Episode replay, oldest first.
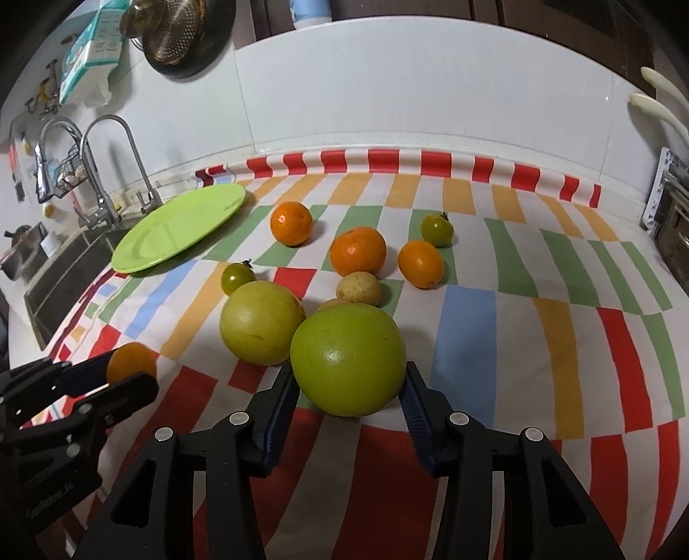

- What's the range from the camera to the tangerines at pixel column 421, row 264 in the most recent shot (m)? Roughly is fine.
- ~0.17 m
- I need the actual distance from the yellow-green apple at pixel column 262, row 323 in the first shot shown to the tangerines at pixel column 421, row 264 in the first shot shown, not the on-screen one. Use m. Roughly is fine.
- ~0.11 m
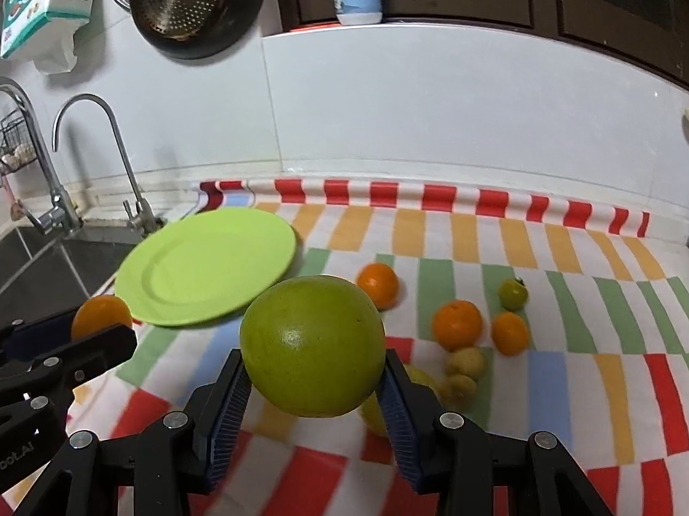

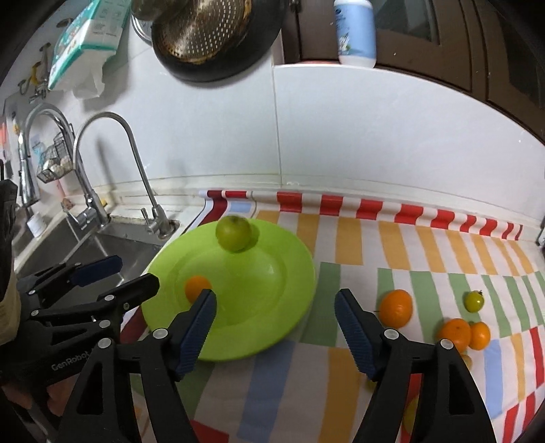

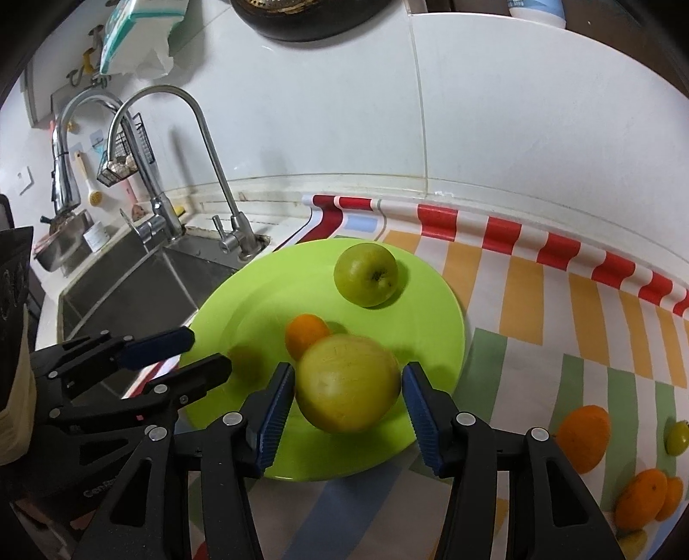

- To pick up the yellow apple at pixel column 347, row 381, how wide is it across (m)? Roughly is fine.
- ~0.05 m
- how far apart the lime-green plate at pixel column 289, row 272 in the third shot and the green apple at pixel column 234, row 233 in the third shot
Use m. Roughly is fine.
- ~0.09 m
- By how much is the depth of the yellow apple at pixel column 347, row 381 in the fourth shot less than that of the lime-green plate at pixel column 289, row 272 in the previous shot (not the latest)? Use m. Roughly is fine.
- 0.14 m
